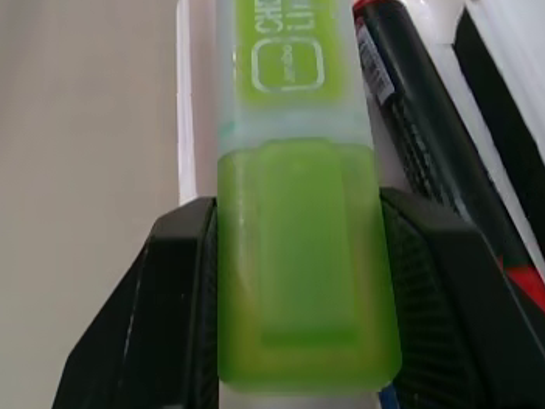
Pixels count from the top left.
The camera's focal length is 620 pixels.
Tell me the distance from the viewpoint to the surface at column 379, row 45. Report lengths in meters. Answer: 0.177 m.
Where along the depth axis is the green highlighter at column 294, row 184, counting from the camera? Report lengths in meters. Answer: 0.093 m.
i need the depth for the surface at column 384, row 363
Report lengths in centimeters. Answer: 8.3 cm.
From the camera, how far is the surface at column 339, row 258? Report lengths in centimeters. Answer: 8.8 cm.
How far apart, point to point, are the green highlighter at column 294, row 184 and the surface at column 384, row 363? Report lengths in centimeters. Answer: 2.8 cm.
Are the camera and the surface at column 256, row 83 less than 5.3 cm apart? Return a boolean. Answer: False
